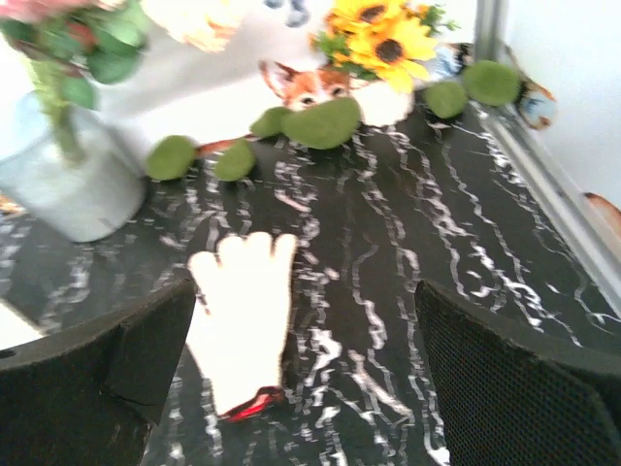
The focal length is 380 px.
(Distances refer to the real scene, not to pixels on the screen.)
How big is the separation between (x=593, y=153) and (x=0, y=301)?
764 mm

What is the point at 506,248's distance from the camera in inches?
15.28

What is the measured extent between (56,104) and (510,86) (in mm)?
573

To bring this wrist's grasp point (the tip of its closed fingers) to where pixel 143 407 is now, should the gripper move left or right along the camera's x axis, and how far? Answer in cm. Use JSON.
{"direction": "left", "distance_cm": 4.4}

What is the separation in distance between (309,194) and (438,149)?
176 mm

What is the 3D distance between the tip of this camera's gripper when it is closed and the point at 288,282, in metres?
0.273

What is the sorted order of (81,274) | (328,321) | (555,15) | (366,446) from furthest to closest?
1. (81,274)
2. (555,15)
3. (328,321)
4. (366,446)

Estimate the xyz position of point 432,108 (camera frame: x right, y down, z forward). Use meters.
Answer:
(0.167, -0.178, 0.522)

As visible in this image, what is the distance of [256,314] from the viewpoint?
40.6cm

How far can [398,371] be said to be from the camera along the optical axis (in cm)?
34.6

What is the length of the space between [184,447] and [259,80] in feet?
1.580

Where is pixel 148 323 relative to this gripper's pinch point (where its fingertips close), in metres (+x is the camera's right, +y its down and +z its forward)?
(-0.043, 0.005, -0.042)

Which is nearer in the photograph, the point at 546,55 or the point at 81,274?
the point at 546,55

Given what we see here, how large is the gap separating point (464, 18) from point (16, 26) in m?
0.532

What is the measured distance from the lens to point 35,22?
1.026 feet

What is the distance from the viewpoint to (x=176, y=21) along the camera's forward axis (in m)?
0.347

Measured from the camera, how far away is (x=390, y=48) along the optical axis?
0.453 m

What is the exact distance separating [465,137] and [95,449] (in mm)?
508

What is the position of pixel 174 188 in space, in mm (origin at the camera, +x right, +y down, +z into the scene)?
(-207, -73, 572)

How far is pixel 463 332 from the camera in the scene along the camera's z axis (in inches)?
4.05

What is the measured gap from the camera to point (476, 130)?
0.492m

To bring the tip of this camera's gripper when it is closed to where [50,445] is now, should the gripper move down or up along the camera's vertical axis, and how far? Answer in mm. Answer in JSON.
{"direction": "down", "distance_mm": 18}

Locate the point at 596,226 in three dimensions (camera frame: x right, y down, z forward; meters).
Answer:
(0.312, -0.012, 0.412)

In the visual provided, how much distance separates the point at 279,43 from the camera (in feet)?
1.730

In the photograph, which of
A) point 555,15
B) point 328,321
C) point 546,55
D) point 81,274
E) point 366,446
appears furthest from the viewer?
point 81,274

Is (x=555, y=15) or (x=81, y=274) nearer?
(x=555, y=15)

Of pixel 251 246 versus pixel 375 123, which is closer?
pixel 251 246
